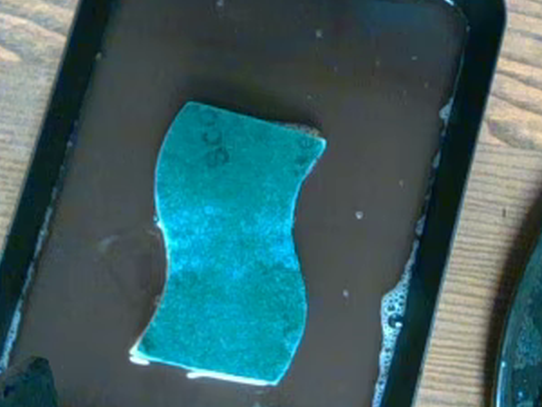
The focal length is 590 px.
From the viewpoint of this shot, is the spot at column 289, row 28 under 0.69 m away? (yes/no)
yes
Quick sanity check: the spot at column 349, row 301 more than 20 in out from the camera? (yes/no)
no
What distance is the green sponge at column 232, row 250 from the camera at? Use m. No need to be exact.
0.28 m
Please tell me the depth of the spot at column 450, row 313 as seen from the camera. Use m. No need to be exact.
0.30 m
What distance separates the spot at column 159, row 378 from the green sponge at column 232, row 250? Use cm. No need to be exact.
7 cm
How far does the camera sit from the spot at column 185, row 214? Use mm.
282 mm
